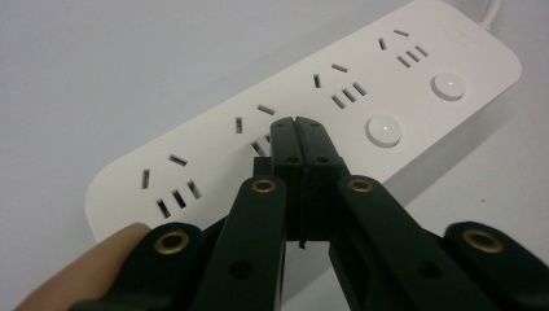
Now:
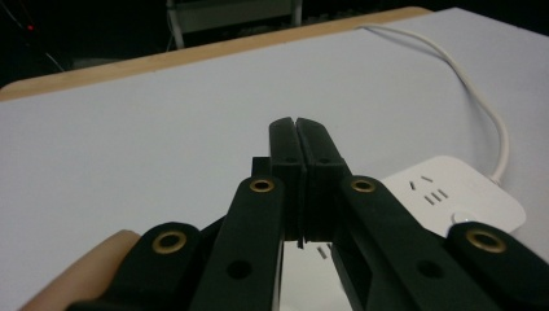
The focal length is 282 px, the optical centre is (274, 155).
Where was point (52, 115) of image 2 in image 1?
out of view
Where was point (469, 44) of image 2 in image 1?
out of view
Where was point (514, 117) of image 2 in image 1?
out of view
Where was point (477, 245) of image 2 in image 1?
on the gripper
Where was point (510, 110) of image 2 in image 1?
out of view
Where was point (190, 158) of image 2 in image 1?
[72, 43]
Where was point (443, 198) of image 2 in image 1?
[422, 57]
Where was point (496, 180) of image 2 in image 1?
[487, 26]
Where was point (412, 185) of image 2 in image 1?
[381, 44]
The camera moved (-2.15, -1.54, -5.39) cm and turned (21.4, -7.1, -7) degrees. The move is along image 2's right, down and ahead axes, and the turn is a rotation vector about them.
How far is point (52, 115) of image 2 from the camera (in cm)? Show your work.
Same point in image 1: out of view, so can't triangulate
Depth ≈ 31.3 cm
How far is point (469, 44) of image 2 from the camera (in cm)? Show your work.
Same point in image 1: out of view, so can't triangulate
Depth ≈ 44.7 cm
